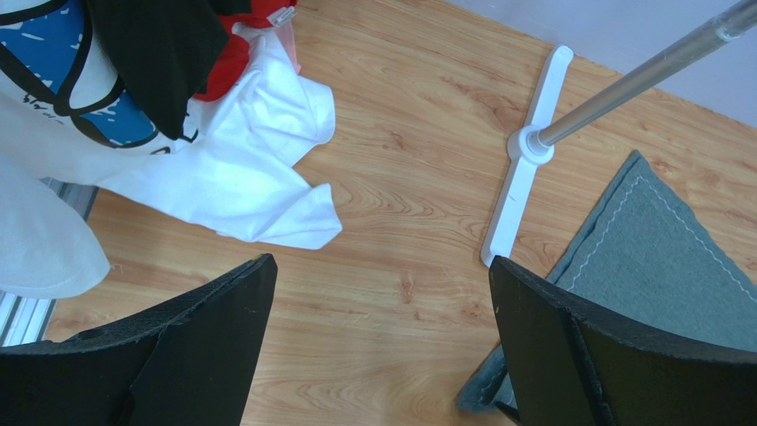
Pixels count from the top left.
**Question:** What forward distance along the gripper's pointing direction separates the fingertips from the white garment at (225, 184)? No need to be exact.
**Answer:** About 19 centimetres

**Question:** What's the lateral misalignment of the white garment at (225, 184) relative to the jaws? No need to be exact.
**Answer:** Left 16 centimetres

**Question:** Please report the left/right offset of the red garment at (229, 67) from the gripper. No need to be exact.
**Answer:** Left 14 centimetres

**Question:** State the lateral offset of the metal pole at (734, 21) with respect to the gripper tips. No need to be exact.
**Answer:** Right 26 centimetres

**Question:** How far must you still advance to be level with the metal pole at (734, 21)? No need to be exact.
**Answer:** About 22 centimetres

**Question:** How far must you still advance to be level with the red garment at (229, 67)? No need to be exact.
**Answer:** About 23 centimetres

